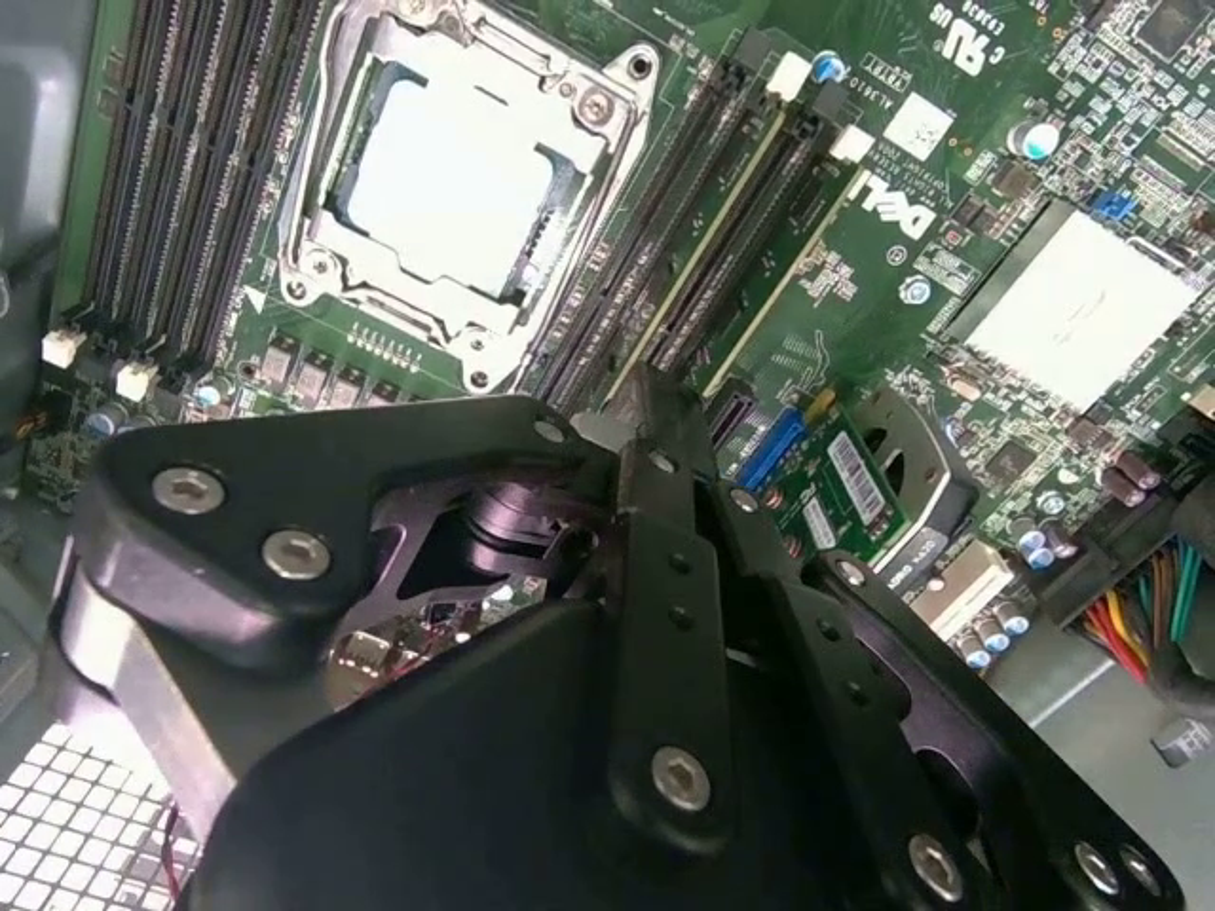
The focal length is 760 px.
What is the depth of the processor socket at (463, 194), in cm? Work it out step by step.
Real size ≈ 7.5 cm
Endpoints: (305, 153), (595, 229)
Apparent size = √((595 − 305)² + (229 − 153)²) = 300 px
Distance = focal length × real size ÷ apparent size = 760 × 7.5 ÷ 300 = 19.0 cm
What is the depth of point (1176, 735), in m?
0.206
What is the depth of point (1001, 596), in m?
0.256
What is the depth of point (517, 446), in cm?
11.3
